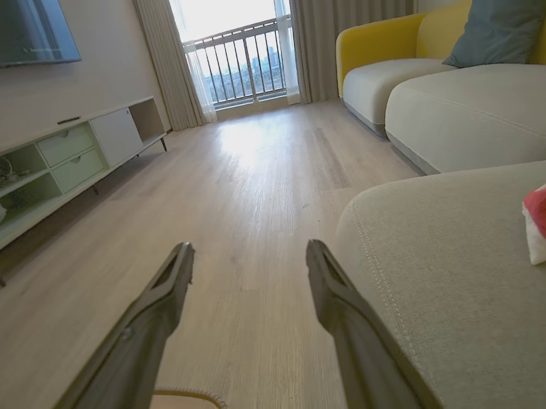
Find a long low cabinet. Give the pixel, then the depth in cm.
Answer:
[26,170], 129.2 cm

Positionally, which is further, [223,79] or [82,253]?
[223,79]

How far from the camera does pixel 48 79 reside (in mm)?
1714

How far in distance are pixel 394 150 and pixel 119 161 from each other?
1.706m

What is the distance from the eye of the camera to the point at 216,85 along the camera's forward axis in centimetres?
356.4

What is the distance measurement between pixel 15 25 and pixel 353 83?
2.205 metres

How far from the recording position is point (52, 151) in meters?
1.328

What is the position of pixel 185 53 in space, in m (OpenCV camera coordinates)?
(-1.028, -1.776, 3.229)

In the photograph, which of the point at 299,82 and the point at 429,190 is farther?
the point at 299,82

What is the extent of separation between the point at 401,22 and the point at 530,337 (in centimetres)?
277.8

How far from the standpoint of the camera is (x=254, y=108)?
3.553 m

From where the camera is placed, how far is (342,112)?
2605mm

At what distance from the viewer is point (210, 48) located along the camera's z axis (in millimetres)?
3363

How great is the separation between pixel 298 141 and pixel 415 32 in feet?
4.481

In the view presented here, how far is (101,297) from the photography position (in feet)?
2.978

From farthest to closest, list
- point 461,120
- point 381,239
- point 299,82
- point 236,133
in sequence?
point 299,82
point 236,133
point 461,120
point 381,239

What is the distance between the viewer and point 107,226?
1394 mm

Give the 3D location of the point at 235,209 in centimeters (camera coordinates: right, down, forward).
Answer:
(-17.3, 2.7, 129.0)
